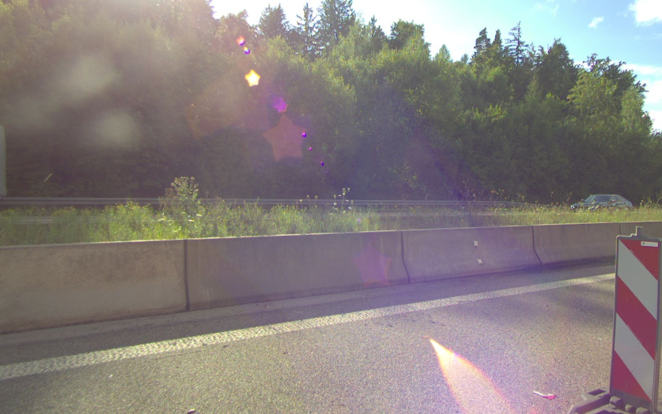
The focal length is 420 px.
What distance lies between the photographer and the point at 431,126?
34.2 metres

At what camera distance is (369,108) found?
34397 millimetres

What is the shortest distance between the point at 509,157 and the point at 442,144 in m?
10.4

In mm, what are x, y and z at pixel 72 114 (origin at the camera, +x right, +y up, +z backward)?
(-14603, 5036, -24084)

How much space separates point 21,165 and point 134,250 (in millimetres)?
11825

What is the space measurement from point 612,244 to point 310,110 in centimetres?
2835

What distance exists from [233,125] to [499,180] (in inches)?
1050

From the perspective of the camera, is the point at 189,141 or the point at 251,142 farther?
the point at 251,142

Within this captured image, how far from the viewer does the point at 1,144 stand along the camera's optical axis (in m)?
13.7

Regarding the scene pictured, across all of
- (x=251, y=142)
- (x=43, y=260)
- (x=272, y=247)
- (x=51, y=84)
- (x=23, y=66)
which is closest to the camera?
(x=43, y=260)

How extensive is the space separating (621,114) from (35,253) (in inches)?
2447

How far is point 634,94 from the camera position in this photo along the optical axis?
5045 centimetres

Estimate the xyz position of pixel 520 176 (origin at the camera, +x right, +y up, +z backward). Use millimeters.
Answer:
(19922, 3082, -43651)

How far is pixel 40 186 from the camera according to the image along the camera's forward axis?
1426cm

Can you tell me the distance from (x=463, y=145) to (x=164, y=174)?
27109mm

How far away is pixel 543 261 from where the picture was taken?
881cm

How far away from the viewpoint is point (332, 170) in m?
31.7

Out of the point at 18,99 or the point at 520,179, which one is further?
the point at 520,179

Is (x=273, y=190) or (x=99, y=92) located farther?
(x=273, y=190)

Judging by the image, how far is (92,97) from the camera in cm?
2279

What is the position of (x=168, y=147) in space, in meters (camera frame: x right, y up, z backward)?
(-10.35, 3.65, -27.01)

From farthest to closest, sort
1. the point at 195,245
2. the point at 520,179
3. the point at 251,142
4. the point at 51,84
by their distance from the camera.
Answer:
the point at 520,179 → the point at 251,142 → the point at 51,84 → the point at 195,245

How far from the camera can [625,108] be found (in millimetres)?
51134
